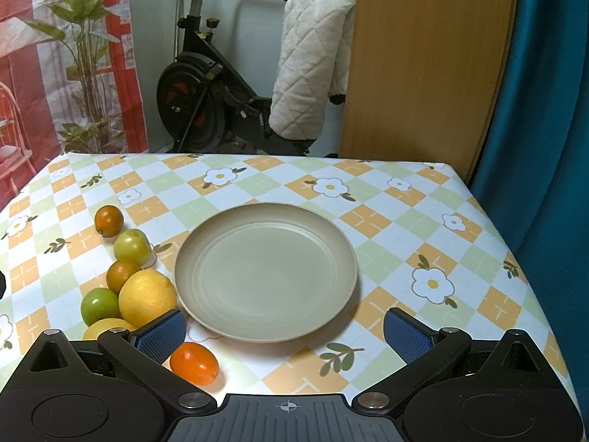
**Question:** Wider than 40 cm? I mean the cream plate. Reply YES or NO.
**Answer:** NO.

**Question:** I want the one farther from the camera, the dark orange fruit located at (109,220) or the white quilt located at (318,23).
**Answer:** That would be the white quilt.

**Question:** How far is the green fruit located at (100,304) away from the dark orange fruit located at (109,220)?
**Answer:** It comes to 14.5 cm.

